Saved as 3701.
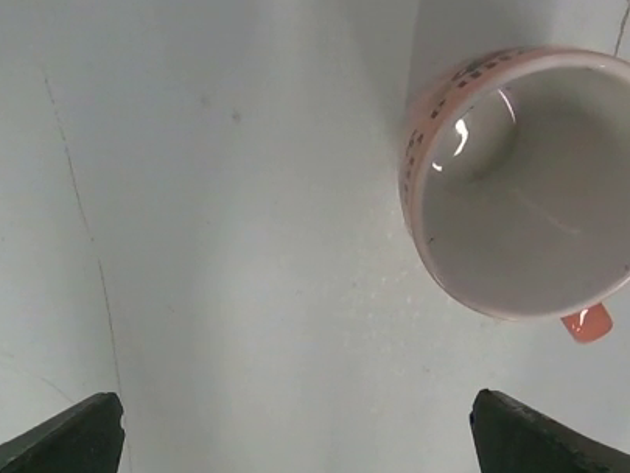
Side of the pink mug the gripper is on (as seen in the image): left
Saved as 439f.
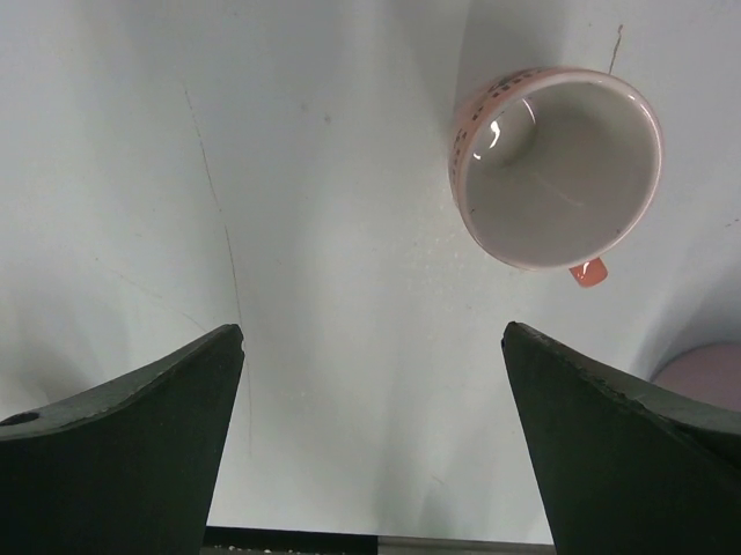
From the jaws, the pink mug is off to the right as seen in the photo.
